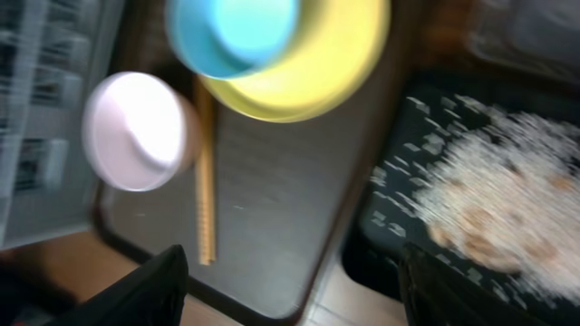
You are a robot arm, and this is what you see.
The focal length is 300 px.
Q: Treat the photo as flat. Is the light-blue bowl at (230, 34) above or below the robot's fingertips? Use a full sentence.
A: The light-blue bowl at (230, 34) appears above the robot's fingertips in the photo.
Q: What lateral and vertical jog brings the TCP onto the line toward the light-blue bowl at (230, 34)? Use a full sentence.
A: The in-plane displacement between the gripper axis and the light-blue bowl amounts to 6.0 centimeters left and 6.5 centimeters up.
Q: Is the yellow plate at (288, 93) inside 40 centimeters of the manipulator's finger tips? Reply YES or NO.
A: YES
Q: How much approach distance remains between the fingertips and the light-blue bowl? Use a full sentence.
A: The axial distance from the jaws to the light-blue bowl is 25.8 centimeters.
